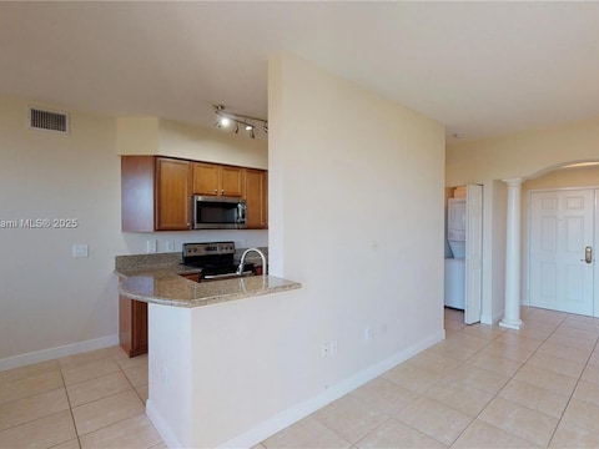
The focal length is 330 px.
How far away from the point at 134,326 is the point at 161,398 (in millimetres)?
1429

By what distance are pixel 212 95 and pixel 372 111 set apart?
147 cm

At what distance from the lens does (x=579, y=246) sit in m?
4.80

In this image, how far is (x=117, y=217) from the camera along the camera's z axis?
3.88m

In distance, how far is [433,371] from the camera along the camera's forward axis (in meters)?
3.08

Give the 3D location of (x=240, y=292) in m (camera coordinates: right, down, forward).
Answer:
(-0.34, 0.39, 1.93)

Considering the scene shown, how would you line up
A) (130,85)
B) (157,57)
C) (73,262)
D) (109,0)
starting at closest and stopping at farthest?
1. (109,0)
2. (157,57)
3. (130,85)
4. (73,262)

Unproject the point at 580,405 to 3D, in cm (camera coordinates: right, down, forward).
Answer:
(216, 139, 243)

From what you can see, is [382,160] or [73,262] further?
[73,262]

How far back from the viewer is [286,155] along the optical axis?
2303mm

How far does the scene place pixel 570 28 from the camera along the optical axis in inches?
75.6

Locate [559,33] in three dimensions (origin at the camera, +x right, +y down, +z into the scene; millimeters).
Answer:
(1612, -1184, 1971)

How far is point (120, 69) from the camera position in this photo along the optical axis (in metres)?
2.61

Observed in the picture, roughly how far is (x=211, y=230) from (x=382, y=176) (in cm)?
242

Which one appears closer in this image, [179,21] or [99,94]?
[179,21]

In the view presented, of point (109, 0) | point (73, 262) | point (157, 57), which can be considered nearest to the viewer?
point (109, 0)

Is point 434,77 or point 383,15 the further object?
point 434,77

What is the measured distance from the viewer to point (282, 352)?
7.67ft

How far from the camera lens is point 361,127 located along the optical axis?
9.38ft

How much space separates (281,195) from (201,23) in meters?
1.12

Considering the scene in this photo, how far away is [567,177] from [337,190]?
445 centimetres

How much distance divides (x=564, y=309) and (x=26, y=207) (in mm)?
7117

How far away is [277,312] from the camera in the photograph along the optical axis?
230cm
